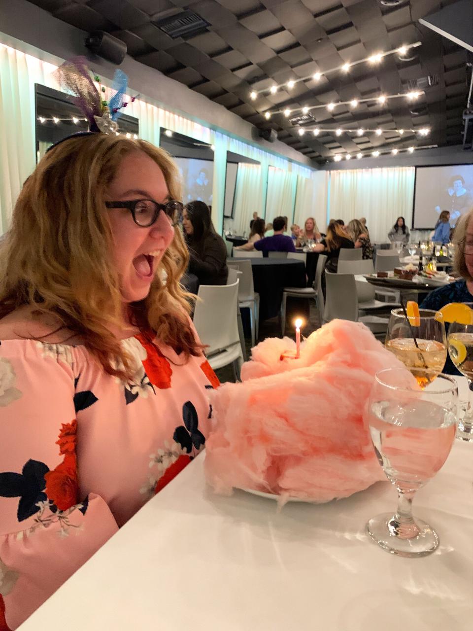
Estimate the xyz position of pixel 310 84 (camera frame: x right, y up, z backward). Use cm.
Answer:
(135, 423, -814)

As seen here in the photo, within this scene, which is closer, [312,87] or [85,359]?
[85,359]

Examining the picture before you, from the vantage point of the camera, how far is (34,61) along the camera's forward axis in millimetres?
5422

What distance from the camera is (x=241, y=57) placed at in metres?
6.83

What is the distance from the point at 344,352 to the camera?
70 centimetres

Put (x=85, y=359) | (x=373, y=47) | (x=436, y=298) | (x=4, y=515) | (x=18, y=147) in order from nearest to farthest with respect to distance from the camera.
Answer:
(x=4, y=515) → (x=85, y=359) → (x=436, y=298) → (x=18, y=147) → (x=373, y=47)

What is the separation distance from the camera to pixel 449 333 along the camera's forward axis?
1.06m

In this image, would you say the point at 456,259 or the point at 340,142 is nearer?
the point at 456,259

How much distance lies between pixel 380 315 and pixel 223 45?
4403mm

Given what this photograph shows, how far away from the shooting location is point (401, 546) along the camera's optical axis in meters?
0.59

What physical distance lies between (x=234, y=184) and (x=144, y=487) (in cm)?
1042

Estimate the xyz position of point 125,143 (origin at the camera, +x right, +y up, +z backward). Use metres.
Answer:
(-0.27, 0.42, -1.08)

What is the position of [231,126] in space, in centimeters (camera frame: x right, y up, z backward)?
(-11, 401, -946)

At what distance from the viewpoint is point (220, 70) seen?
7238mm

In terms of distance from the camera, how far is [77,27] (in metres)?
5.36

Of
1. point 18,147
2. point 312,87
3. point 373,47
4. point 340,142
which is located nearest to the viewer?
point 18,147

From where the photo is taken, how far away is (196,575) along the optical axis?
540 millimetres

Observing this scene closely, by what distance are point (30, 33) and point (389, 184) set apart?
1289 cm

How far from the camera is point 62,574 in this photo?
2.39 ft

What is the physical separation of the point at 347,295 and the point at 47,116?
4359 mm

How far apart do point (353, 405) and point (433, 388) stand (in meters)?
0.11

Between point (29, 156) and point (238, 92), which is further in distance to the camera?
point (238, 92)

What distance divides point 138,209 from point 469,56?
8.16m
